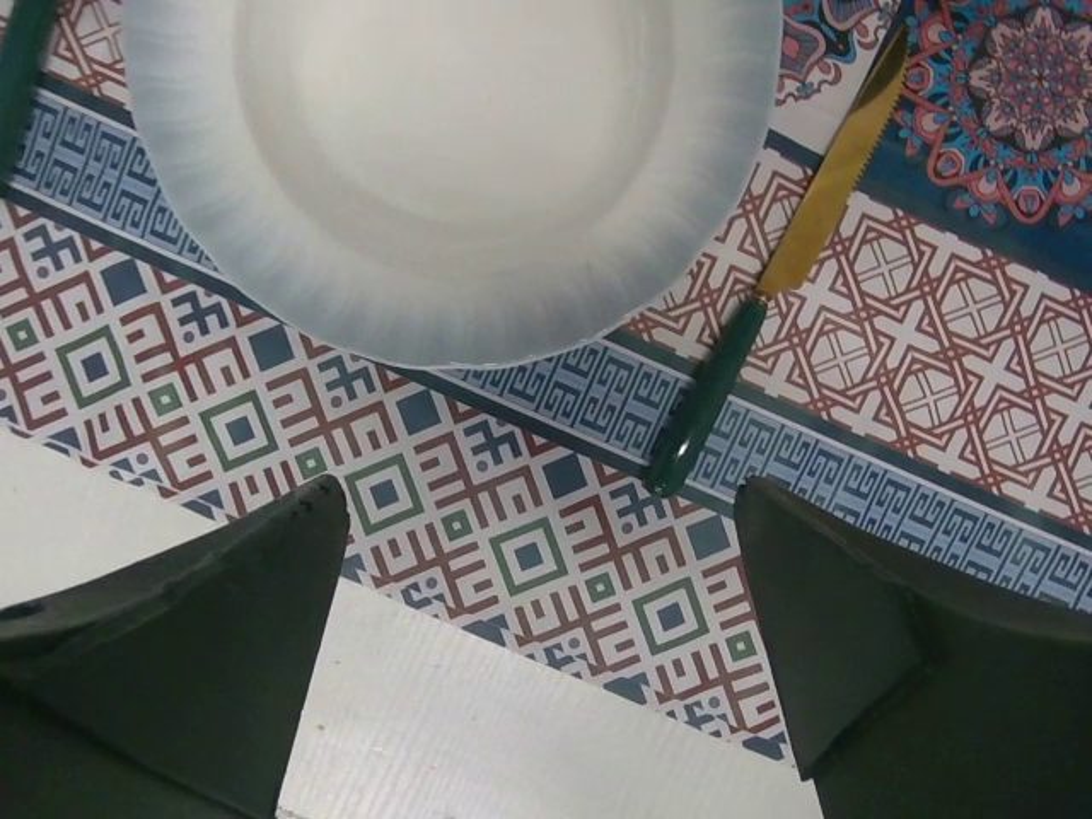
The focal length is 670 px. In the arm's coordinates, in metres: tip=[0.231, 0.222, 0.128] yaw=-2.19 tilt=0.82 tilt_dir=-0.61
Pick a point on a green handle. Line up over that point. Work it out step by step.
Green handle: pixel (695, 417)
Going straight down, the gripper lands at: (548, 441)
Gap right in the image ≈ 0.055 m
Gap up in the image ≈ 0.010 m
Image right, in the arm's axes = (cos(yaw), sin(yaw)) = (cos(-2.19), sin(-2.19)) = (-0.580, -0.814)
Image up, in the arm's axes = (-sin(yaw), cos(yaw)) = (0.814, -0.580)
Move = gap right × image right + gap up × image up = 0.055 × (-0.580, -0.814) + 0.010 × (0.814, -0.580) = (-0.024, -0.051) m
New position = tip + move = (0.231, 0.222) + (-0.024, -0.051) = (0.207, 0.171) m
Length of the move = √((-0.024)² + (-0.051)²) = 0.056 m
Lined up already (within 0.02 m)? 0.056 ≥ 0.02, so no
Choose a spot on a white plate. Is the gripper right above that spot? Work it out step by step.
White plate: pixel (441, 183)
Going straight down, the gripper lands at: (548, 441)
Gap right in the image ≈ -0.039 m
Gap up in the image ≈ 0.096 m
Image right, in the arm's axes = (cos(yaw), sin(yaw)) = (cos(-2.19), sin(-2.19)) = (-0.580, -0.814)
Image up, in the arm's axes = (-sin(yaw), cos(yaw)) = (0.814, -0.580)
Move = gap right × image right + gap up × image up = -0.039 × (-0.580, -0.814) + 0.096 × (0.814, -0.580) = (0.101, -0.024) m
New position = tip + move = (0.231, 0.222) + (0.101, -0.024) = (0.332, 0.198) m
Length of the move = √(0.101² + (-0.024)²) = 0.104 m
Lined up (within 0.02 m)? 0.104 ≥ 0.02, so no
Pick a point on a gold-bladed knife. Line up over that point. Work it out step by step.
Gold-bladed knife: pixel (821, 209)
Going straight down, the gripper lands at: (548, 441)
Gap right in the image ≈ 0.102 m
Gap up in the image ≈ 0.088 m
Image right, in the arm's axes = (cos(yaw), sin(yaw)) = (cos(-2.19), sin(-2.19)) = (-0.580, -0.814)
Image up, in the arm's axes = (-sin(yaw), cos(yaw)) = (0.814, -0.580)
Move = gap right × image right + gap up × image up = 0.102 × (-0.580, -0.814) + 0.088 × (0.814, -0.580) = (0.012, -0.134) m
New position = tip + move = (0.231, 0.222) + (0.012, -0.134) = (0.243, 0.088) m
Length of the move = √(0.012² + (-0.134)²) = 0.135 m
Lined up already (within 0.02 m)? 0.135 ≥ 0.02, so no
